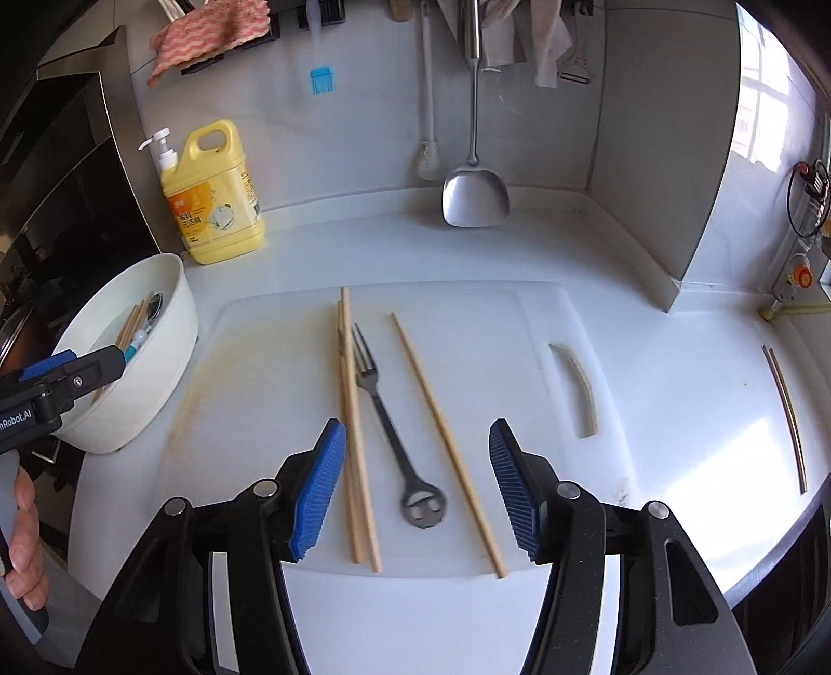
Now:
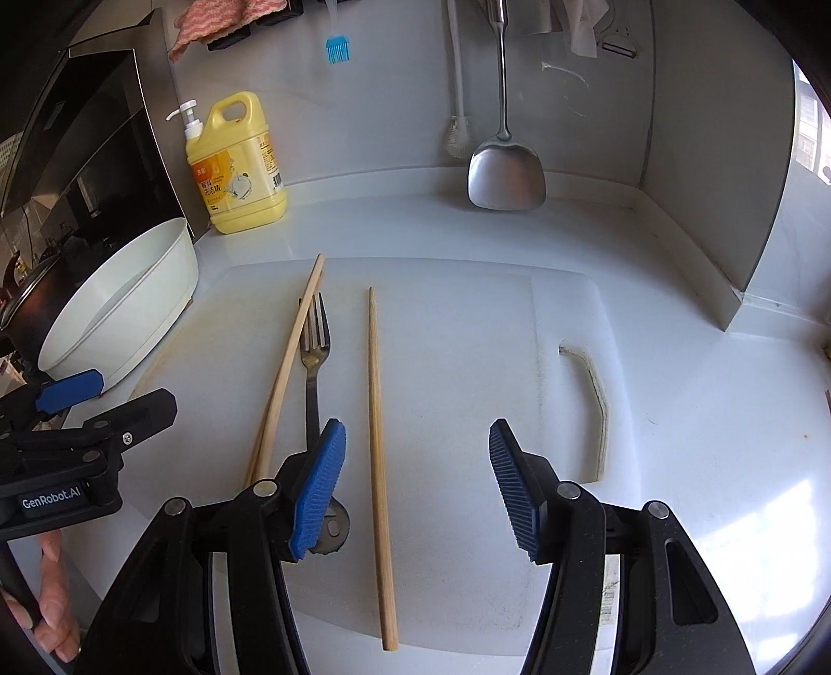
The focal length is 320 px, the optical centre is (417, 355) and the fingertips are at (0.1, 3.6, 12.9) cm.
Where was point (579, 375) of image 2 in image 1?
[565, 363]
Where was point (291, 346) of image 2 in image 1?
[351, 372]
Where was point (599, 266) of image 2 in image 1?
[564, 271]
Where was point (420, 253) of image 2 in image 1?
[415, 275]
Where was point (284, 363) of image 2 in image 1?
[348, 389]
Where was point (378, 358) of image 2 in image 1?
[424, 373]
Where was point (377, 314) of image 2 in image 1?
[407, 337]
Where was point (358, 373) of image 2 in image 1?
[410, 388]
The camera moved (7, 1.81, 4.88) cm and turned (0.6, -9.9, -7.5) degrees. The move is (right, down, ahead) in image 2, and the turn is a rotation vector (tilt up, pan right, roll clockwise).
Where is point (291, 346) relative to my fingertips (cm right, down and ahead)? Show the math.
Match in image 1: (351, 372)
Lens distortion: small
Corrected for the turn = (351, 372) rotated by (-0.6, 9.9, 7.5) degrees = (405, 370)
Parallax in x = 405 - 291 = 114 px
Pixels from centre = 405 - 417 = -12 px
Depth = (focal length × move right - pixels from centre × move ahead) / parallax = (320 × 7 - (-12) × 4.88) / 114 = (2240 - (-58.56)) / 114 = 2298.56 / 114 = 20.2 cm
Right of the camera ≈ -8.4 cm
Down from the camera ≈ -0.6 cm
From the fingertips = (right, down, depth) - fingertips = (-8.4, -0.6, 20.2) - (0.1, 3.6, 12.9) = (-8.5, -4.2, 7.3) cm
Between the fingers? no
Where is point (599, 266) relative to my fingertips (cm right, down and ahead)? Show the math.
Match in image 1: (564, 271)
Lens distortion: too large to triangulate
Depth ≈ 27.0 cm
Right of the camera ≈ 17.9 cm
Down from the camera ≈ -8.7 cm
From the fingertips = (right, down, depth) - fingertips = (17.9, -8.7, 27.0) - (0.1, 3.6, 12.9) = (17.8, -12.3, 14.1) cm
Between the fingers? no
